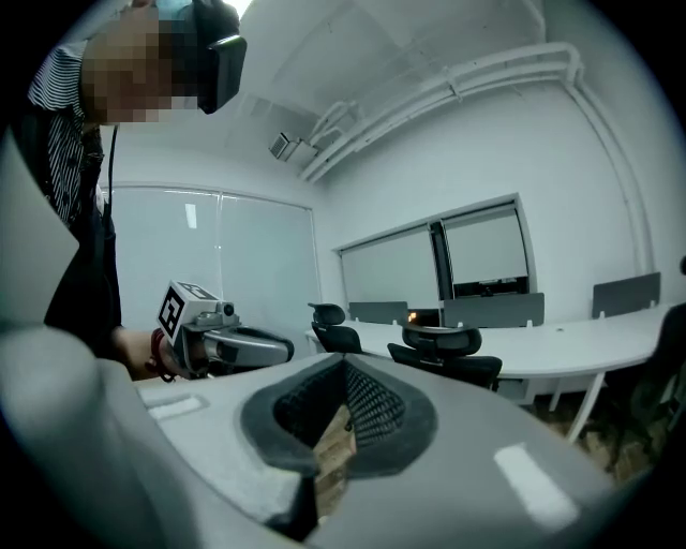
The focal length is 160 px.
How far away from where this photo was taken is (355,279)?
221.6cm

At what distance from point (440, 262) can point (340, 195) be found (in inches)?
62.78

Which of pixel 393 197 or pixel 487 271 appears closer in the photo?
pixel 487 271

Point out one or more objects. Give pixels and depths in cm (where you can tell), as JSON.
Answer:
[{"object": "black office chair", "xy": [447, 355], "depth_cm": 52.3}, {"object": "white table", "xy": [584, 342]}]

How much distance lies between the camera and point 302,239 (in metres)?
2.020

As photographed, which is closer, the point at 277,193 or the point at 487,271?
the point at 487,271

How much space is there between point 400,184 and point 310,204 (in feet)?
4.031

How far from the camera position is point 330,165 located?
6.162 ft

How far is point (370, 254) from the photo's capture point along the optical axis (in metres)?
2.029

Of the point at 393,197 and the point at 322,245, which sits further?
the point at 322,245

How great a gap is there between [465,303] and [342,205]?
6.218 feet

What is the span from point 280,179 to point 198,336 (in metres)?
2.237

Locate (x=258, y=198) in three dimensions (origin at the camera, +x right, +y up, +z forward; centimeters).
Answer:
(-97.6, 85.8, 164.0)

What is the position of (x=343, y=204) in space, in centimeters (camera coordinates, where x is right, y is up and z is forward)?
(0.2, 96.6, 215.1)

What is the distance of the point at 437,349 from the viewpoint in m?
0.523

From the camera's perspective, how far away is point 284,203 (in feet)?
6.106

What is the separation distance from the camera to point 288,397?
64mm

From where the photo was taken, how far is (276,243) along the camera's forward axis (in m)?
1.752
